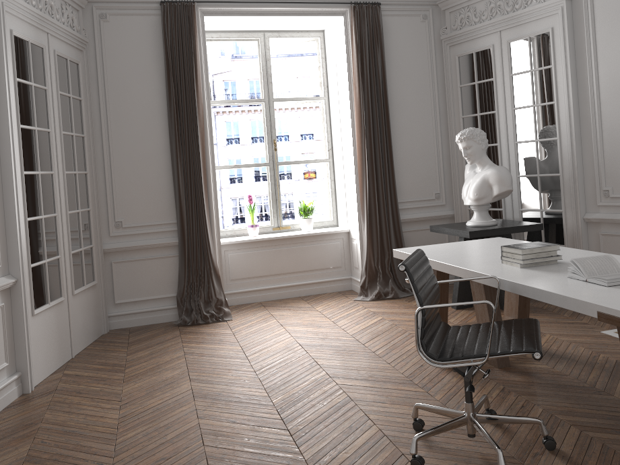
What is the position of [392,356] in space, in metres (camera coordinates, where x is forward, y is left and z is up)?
(4.36, -0.59, -0.88)

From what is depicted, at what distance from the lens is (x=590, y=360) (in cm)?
396

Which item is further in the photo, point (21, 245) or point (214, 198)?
point (214, 198)

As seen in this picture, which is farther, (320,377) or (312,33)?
(312,33)

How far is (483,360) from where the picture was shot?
101 inches

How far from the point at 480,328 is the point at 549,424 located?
0.62 m

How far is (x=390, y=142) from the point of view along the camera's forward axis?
6294 mm

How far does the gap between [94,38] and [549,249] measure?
4.52 m

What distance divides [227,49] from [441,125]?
4325 mm

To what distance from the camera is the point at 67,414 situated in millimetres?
3764

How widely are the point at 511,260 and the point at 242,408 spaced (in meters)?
1.78

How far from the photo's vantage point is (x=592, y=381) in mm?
3600

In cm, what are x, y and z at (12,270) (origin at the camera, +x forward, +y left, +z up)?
(411, 202, -25)

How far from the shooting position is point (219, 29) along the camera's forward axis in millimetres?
6484

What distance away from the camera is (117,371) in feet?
14.9

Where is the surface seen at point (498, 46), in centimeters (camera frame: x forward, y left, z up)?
(580, -189, 187)

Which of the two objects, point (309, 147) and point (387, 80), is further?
point (309, 147)

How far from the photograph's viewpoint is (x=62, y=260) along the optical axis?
4832mm

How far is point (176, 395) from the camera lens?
12.9ft

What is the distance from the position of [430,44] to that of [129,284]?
409 cm

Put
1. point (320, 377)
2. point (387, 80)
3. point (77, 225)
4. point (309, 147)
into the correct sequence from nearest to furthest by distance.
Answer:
1. point (320, 377)
2. point (77, 225)
3. point (387, 80)
4. point (309, 147)

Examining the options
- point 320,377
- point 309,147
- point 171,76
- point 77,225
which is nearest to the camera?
point 320,377

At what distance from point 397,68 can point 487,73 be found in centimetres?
97
